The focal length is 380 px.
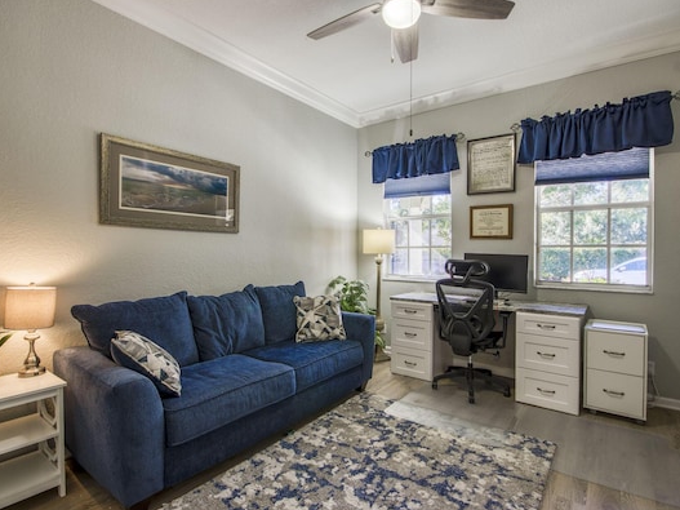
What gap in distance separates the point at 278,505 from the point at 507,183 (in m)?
3.23

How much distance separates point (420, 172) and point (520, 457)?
2.84 m

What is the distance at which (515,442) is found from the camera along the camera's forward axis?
2.45m

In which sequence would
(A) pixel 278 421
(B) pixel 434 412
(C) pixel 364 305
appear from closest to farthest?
(A) pixel 278 421
(B) pixel 434 412
(C) pixel 364 305

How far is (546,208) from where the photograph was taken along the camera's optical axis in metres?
3.54

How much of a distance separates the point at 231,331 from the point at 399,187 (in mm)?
2593

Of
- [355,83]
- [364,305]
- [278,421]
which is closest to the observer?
[278,421]

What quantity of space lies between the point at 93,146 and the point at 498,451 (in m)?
3.14

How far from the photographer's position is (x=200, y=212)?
3034 millimetres

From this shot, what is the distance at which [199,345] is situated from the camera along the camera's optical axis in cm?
264

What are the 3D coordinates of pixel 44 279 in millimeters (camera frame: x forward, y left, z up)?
(2216, 1714, -140)

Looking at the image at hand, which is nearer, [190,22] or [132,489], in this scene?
[132,489]

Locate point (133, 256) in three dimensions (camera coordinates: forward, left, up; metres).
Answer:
(2.64, 1.42, -0.01)

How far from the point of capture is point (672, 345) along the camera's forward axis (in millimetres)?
2958

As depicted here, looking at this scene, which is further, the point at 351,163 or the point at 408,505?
the point at 351,163

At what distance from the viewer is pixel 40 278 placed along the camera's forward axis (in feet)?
7.21

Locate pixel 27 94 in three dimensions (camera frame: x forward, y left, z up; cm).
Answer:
(213, 176, 90)

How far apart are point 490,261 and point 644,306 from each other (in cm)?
119

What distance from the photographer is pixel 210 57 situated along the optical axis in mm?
3057

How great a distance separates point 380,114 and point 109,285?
132 inches

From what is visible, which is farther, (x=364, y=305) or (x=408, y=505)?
(x=364, y=305)

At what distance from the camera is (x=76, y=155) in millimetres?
2345

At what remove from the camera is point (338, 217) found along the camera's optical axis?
449 cm
